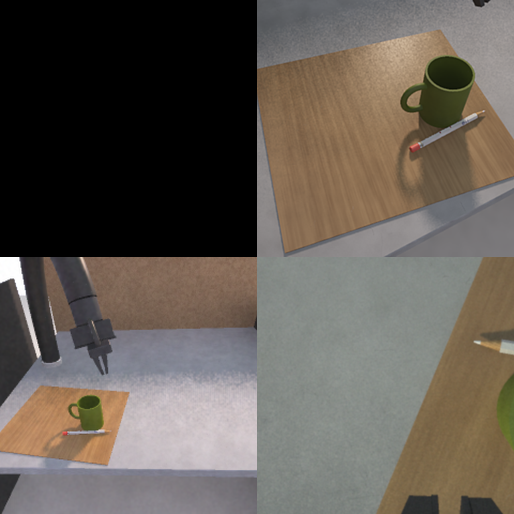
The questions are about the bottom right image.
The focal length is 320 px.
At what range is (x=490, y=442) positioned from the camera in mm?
232

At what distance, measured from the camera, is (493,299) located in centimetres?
23.2

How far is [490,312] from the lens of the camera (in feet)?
0.762

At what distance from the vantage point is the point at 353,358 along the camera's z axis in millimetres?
264

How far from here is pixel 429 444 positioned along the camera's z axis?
0.801ft

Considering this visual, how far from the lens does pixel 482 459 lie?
233mm

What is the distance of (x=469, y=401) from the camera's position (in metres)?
0.236

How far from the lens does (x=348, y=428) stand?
0.868 feet
